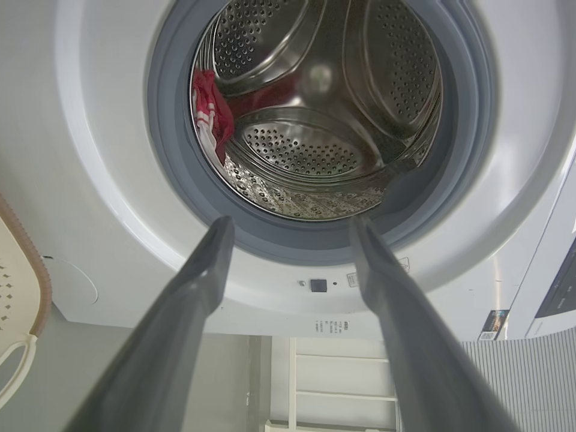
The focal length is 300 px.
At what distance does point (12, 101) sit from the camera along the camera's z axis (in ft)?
1.023

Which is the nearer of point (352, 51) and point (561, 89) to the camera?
point (561, 89)

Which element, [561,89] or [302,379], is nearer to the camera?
[561,89]

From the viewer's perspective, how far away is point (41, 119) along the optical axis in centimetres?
31.8

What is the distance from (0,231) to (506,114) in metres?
0.552

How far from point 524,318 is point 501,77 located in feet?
1.000

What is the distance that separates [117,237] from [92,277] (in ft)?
0.353

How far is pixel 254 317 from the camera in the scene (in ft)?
1.420

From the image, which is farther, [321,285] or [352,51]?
[352,51]

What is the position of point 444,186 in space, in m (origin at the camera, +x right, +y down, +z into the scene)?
(0.167, -0.031, 0.308)

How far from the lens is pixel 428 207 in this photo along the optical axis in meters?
0.323

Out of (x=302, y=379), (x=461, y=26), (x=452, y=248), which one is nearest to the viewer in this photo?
(x=461, y=26)

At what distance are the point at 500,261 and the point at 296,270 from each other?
0.242m

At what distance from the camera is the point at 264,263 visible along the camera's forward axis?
15.69 inches

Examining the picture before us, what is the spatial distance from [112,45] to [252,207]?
0.245 metres

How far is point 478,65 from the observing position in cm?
24.5

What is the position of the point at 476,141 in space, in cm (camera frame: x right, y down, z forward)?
(18.3, -7.2, 27.7)

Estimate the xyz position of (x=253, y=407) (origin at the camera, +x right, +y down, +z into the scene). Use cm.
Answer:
(-20.0, 111.1, 172.6)

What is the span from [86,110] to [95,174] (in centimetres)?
7.2

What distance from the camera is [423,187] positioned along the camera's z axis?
0.336 m

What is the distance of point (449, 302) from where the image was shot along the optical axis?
366 mm

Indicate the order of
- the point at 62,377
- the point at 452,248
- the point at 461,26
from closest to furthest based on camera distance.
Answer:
1. the point at 461,26
2. the point at 452,248
3. the point at 62,377

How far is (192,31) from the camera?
0.269m
